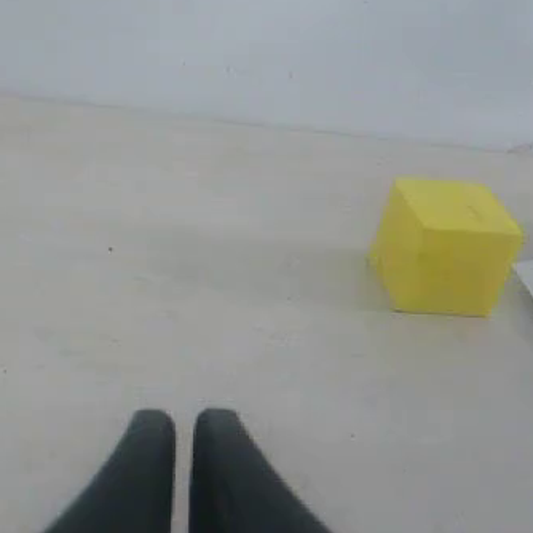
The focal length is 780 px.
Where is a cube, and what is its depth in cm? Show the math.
Location: (446, 246)
Edges: (373, 242), (520, 252)
Apparent size = sqrt((520 - 373)^2 + (252 - 242)^2) = 147 px
True size: about 9.1 cm
Distance from the camera = focal length * true size / apparent size = 780 * 9.1 / 147 = 48.3 cm
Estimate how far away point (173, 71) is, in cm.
66.9
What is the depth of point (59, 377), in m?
0.389
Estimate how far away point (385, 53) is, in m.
0.665
